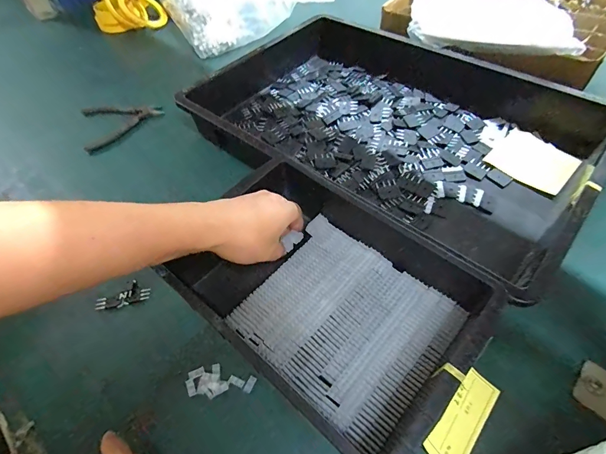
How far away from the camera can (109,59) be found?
2.951 feet

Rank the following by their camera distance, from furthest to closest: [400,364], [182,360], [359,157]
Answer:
1. [359,157]
2. [182,360]
3. [400,364]

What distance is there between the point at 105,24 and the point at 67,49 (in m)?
0.17

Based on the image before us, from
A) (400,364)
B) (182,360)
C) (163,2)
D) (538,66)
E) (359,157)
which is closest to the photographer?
(400,364)

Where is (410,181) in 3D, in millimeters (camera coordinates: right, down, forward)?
(152, -63, 495)

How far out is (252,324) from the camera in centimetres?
35.9

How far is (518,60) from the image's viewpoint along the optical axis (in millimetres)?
585

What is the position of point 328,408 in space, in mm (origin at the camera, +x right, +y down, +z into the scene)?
(23, 164, 310)

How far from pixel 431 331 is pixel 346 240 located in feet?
0.45

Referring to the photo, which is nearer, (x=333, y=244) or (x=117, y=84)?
(x=333, y=244)

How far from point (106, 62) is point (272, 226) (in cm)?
84.1

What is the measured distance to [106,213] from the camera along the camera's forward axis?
0.28 m

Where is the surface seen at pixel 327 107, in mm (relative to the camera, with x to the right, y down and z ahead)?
(43, -206, 611)

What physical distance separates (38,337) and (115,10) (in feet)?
2.47

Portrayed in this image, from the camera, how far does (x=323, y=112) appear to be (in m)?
0.60

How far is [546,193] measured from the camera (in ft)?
1.57

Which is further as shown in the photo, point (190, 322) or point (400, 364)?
point (190, 322)

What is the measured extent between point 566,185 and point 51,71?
1181 millimetres

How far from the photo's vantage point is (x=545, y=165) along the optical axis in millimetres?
507

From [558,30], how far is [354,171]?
1.374 ft

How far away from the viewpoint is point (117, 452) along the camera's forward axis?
265mm

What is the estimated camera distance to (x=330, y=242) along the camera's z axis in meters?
0.42

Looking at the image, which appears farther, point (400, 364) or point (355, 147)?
point (355, 147)
